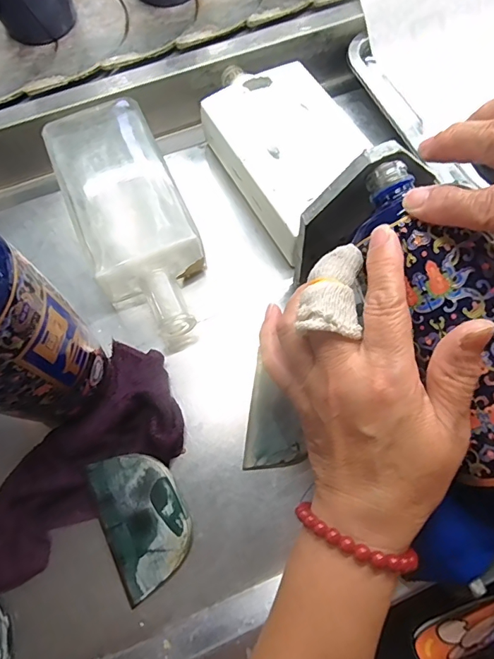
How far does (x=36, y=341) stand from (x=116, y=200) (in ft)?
0.543

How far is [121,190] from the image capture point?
0.356 meters

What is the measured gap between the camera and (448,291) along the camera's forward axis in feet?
0.726

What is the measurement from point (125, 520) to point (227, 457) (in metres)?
0.082

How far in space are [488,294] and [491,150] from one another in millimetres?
68

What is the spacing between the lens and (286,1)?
1.516 feet

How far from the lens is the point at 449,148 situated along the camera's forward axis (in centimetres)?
21.4

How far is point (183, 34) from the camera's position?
0.441 metres

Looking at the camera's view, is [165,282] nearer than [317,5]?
Yes

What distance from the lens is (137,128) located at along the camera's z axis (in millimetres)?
385

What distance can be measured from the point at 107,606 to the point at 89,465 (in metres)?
0.093

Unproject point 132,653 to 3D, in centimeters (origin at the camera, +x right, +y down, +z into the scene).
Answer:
(-7.4, 20.8, 28.0)

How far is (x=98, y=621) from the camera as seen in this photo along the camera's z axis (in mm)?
291

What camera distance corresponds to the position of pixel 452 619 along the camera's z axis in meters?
0.310

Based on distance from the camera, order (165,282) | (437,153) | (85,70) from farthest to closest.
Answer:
(85,70), (165,282), (437,153)

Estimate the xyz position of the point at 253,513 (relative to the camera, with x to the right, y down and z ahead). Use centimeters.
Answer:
(0.5, 13.1, 31.0)

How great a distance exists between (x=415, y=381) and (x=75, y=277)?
0.980ft

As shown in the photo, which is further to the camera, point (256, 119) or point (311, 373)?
point (256, 119)

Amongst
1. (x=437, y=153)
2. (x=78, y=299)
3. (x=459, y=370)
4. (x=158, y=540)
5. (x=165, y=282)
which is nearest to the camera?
(x=459, y=370)

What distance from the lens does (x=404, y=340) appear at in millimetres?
203

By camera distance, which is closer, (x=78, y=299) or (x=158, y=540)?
(x=158, y=540)

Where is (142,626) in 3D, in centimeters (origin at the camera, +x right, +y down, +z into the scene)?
(-6.9, 19.5, 28.6)

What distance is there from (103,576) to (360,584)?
18.4 cm
